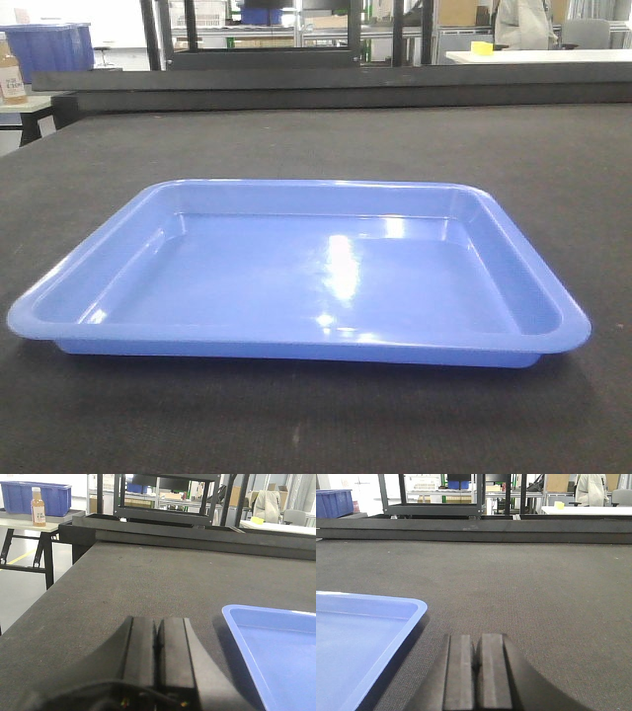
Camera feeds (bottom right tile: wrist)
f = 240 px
Input: The spot at x=557, y=551 — depth, in cm? Number only.
Output: 80.8
Input: So how far away from us is the spot at x=540, y=599 in this picture, in cm? Number only.
Output: 49.0
Input: Find the depth of the spot at x=365, y=638. (Unit: cm) Number only.
Output: 37.1
